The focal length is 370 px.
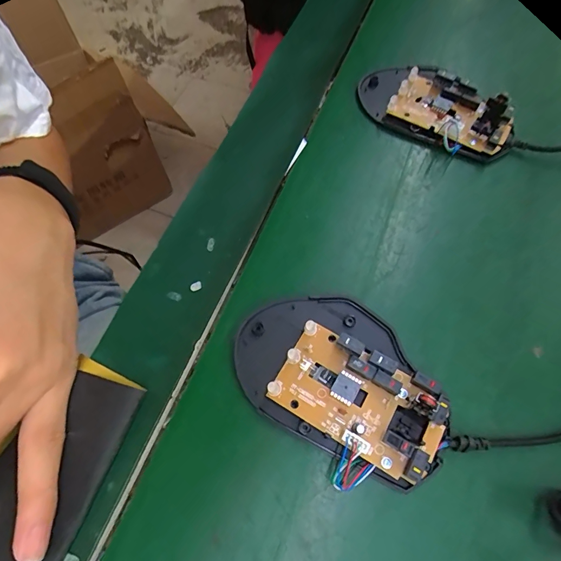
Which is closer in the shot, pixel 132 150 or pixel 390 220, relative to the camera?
pixel 390 220

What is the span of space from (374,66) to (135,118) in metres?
0.793

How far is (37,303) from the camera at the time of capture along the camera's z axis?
6.90 inches

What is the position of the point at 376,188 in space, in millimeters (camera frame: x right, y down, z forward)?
(63, -60, 244)

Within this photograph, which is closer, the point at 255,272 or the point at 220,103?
the point at 255,272

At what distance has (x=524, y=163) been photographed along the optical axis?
25.2cm

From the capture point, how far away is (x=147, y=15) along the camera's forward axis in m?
1.685

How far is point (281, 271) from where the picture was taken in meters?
0.219

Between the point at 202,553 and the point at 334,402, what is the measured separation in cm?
8.6

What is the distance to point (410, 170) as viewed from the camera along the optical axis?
0.811ft

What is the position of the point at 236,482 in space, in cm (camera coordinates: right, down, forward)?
(-2.0, 9.3, 17.1)

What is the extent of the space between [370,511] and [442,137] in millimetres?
228

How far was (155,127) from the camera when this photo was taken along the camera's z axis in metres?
1.276

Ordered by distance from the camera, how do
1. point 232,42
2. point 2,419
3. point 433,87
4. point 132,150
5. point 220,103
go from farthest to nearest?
1. point 232,42
2. point 220,103
3. point 132,150
4. point 433,87
5. point 2,419

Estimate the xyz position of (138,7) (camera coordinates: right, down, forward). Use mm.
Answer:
(-656, -1264, 1718)

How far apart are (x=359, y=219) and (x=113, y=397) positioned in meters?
0.169

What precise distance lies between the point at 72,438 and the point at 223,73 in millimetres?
1642

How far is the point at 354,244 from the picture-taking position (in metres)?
0.222

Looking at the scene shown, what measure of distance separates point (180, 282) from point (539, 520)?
8.19 inches

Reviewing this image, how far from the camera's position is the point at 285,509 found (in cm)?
16.5

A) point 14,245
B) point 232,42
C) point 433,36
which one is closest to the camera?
point 14,245

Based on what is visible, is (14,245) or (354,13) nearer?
(14,245)

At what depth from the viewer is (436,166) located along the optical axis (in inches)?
10.00
